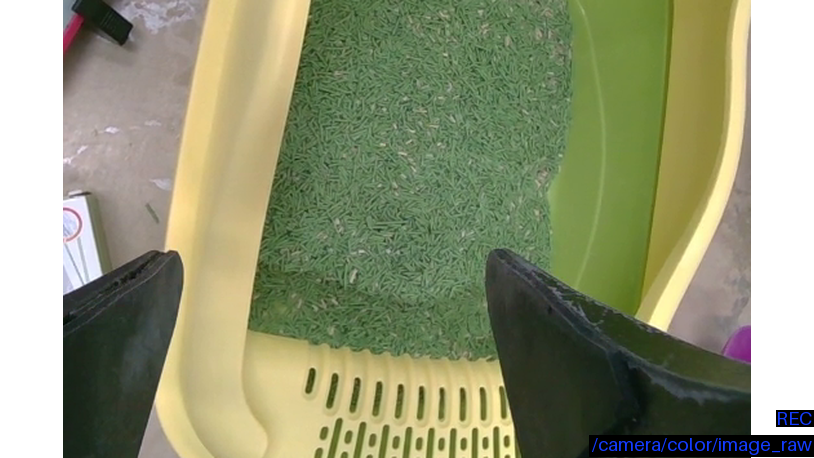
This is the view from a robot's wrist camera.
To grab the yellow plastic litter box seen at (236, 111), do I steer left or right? Left
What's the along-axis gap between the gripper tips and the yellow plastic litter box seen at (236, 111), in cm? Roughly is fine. About 8 cm
